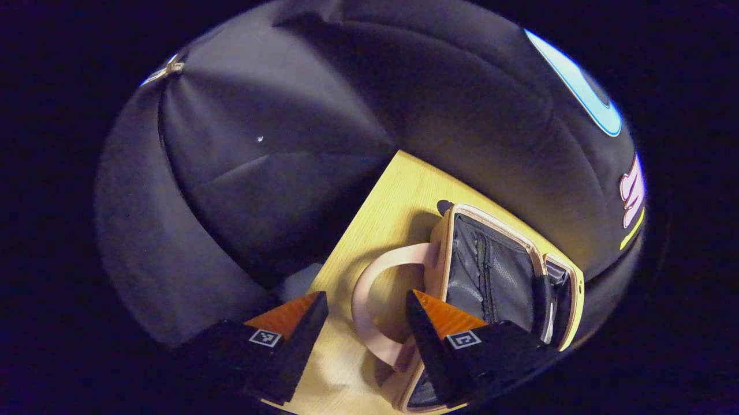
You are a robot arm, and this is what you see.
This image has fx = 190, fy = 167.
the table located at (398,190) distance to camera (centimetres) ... 30.7
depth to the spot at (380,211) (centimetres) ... 26.4
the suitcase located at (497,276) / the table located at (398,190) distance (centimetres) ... 21.5
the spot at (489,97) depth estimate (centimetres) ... 17.7
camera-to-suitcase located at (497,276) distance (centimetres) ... 18.8
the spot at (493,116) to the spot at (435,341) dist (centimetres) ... 31.6
